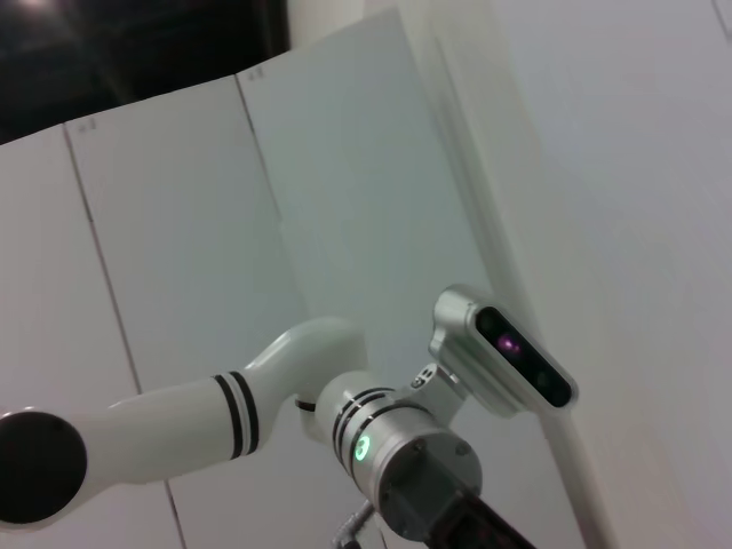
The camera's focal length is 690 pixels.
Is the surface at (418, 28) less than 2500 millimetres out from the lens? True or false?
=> true
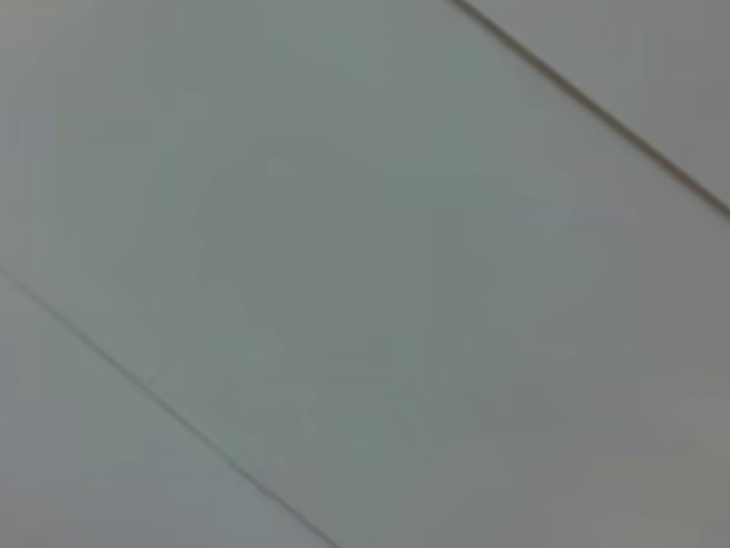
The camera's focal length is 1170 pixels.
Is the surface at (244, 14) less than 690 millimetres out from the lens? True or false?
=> true
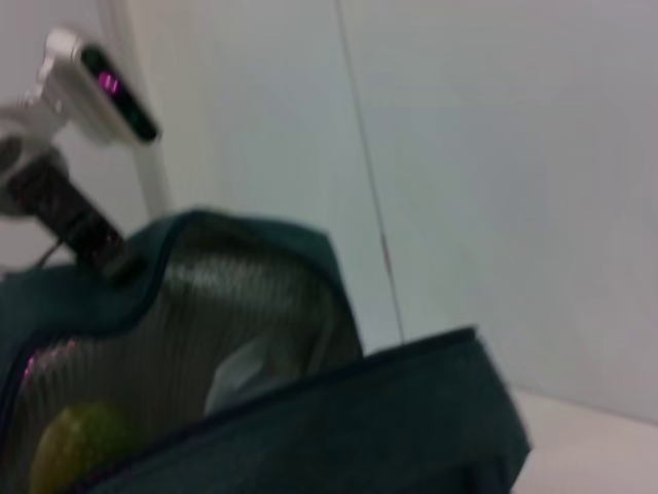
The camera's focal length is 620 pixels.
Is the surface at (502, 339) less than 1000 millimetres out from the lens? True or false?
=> true
